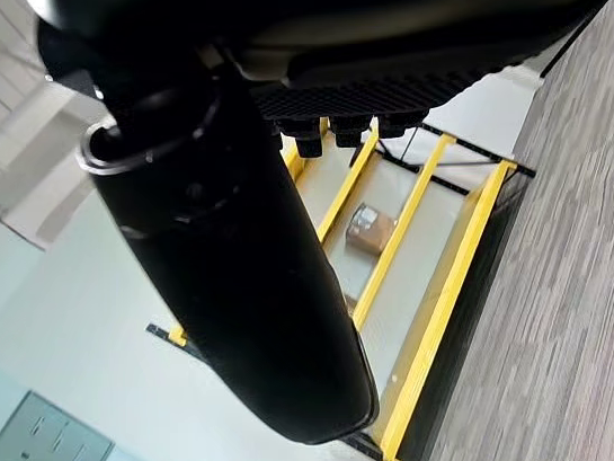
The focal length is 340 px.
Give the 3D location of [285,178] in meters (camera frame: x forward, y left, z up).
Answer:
(0.067, 0.004, 0.010)

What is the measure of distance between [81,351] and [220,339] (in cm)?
243.0

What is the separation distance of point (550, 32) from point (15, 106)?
2643 mm

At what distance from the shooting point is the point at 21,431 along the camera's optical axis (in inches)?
75.17

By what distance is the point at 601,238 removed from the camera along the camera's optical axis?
1.098 meters

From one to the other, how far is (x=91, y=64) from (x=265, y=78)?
28mm

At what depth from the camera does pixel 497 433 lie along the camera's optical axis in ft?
3.708

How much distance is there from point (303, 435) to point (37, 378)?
255.6 cm

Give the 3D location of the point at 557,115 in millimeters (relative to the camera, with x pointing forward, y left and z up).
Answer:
(1997, -1489, 686)

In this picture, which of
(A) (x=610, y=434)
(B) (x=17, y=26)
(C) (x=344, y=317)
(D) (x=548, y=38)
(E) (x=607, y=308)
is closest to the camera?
(D) (x=548, y=38)

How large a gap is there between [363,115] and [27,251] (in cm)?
270.6

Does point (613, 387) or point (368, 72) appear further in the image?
point (613, 387)

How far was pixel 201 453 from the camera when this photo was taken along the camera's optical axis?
184.4cm

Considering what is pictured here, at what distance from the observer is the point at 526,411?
1042mm

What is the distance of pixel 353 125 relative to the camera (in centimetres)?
12.3

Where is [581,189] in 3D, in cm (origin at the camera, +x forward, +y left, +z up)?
(134.7, -110.8, 16.4)

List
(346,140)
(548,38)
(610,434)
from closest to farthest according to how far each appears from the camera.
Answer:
(548,38)
(346,140)
(610,434)

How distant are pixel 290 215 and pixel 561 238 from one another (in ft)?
5.280

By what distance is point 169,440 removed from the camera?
186.9 centimetres

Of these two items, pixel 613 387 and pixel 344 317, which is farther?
pixel 613 387

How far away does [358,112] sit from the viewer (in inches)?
3.40

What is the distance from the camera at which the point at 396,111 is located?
8.5cm

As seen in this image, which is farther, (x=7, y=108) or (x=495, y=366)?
(x=7, y=108)
